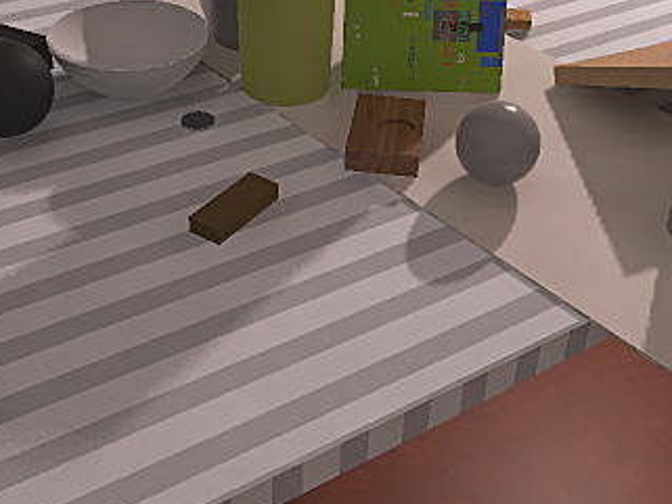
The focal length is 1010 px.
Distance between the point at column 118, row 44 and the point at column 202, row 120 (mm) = 117 mm
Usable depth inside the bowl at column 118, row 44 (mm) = 36 mm
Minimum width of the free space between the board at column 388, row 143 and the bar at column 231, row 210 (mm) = 53 mm
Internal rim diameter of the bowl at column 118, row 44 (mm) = 114 mm
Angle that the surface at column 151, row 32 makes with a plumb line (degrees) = 39°
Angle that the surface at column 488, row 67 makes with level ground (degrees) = 71°
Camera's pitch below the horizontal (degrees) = 39°
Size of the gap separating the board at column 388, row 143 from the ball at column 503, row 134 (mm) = 24 mm
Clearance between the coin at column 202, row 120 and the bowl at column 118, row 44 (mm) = 24 mm
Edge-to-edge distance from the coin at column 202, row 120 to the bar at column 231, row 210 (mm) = 77 mm
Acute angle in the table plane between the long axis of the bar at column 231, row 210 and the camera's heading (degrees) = 32°
